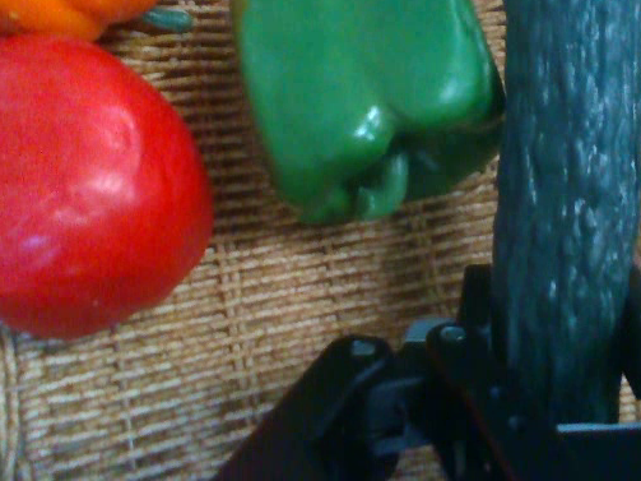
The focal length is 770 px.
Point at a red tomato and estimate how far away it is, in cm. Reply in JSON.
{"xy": [93, 202], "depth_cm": 17.8}
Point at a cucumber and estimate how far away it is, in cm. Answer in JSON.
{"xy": [572, 123], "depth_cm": 14.5}
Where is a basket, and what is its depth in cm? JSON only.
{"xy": [316, 288], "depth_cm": 23.4}
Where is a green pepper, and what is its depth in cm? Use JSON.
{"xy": [360, 60], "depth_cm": 19.3}
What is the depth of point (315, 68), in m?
0.192
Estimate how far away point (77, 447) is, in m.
0.211
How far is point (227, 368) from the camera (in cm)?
22.4
